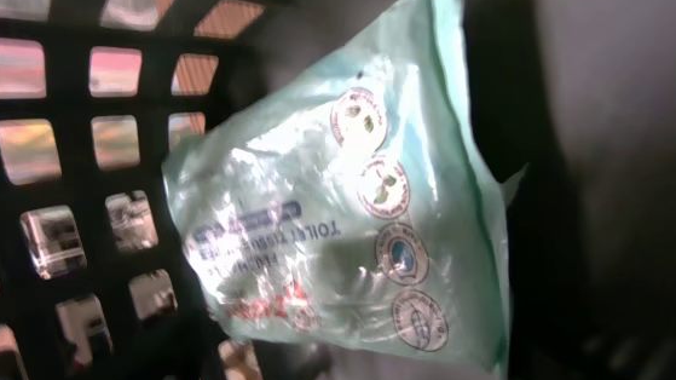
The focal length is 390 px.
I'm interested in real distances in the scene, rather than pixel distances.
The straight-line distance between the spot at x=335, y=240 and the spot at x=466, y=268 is 30 mm.
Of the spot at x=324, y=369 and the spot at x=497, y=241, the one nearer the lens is the spot at x=497, y=241.
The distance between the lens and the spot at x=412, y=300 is 85 mm.
